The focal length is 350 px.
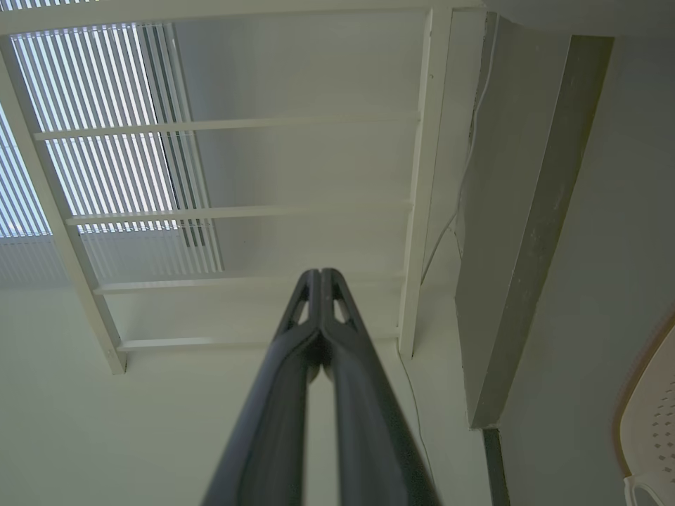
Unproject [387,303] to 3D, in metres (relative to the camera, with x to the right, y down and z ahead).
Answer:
(0.137, 0.142, 0.989)

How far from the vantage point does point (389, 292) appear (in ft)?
3.286

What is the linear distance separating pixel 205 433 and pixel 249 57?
0.954m

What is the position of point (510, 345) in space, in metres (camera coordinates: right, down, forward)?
(0.380, 0.205, 0.793)

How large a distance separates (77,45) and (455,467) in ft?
4.314

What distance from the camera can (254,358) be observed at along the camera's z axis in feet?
3.144

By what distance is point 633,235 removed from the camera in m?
0.513

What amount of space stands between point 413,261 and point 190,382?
68.2cm

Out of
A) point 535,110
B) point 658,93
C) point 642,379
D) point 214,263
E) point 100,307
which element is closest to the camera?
point 642,379

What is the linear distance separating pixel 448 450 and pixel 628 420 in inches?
24.32

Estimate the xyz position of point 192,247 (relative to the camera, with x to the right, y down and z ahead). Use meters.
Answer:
(-0.439, -0.017, 1.013)

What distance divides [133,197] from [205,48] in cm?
41.6

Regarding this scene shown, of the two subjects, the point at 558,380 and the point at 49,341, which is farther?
the point at 49,341

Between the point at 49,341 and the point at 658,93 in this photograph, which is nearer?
the point at 658,93

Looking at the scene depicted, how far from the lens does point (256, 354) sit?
96.3 cm

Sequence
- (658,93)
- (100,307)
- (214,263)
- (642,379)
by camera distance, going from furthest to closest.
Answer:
(214,263) > (100,307) > (658,93) > (642,379)

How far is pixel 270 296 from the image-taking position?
989mm

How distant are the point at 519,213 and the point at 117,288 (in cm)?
89.6

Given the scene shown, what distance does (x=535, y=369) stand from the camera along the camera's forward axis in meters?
0.765

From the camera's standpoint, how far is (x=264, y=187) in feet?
3.123

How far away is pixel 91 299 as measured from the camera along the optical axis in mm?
794

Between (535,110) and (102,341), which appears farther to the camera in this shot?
(102,341)

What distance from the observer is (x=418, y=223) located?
767 mm
